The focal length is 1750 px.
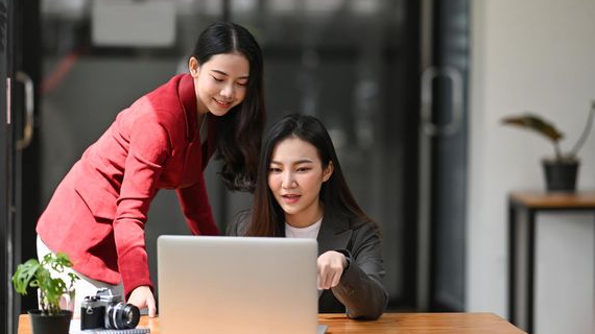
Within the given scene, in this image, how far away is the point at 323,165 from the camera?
4.43 meters

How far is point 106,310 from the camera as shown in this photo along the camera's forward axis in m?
3.74

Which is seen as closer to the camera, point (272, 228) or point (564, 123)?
point (272, 228)

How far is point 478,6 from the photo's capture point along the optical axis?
862 centimetres

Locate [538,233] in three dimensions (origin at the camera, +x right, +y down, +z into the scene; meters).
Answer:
(1.18, 0.32, 8.59)

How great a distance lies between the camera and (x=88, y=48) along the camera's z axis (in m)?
8.84

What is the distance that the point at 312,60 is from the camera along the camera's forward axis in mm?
9270

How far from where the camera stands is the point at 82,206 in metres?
4.60

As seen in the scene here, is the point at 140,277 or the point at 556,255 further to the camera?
the point at 556,255

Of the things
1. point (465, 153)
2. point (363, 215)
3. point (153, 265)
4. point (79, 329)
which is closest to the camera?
point (79, 329)

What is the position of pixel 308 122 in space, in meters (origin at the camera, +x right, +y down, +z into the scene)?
(0.03, -0.11, 4.47)

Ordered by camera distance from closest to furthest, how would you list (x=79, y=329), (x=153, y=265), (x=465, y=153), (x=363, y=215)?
(x=79, y=329) → (x=363, y=215) → (x=153, y=265) → (x=465, y=153)

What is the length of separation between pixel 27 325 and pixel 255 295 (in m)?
0.67

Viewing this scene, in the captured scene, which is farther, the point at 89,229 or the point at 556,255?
the point at 556,255

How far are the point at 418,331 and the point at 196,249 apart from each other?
0.66 metres

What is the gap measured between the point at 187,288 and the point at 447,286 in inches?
231

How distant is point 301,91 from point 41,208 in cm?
151

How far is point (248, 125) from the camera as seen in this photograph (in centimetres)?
462

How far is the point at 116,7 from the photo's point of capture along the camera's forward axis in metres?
8.78

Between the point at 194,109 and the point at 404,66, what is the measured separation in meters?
4.88

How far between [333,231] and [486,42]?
13.9 feet

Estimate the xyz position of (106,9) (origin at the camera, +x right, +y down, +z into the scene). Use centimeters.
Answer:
(-95, -79, 878)

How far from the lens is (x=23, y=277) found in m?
3.51
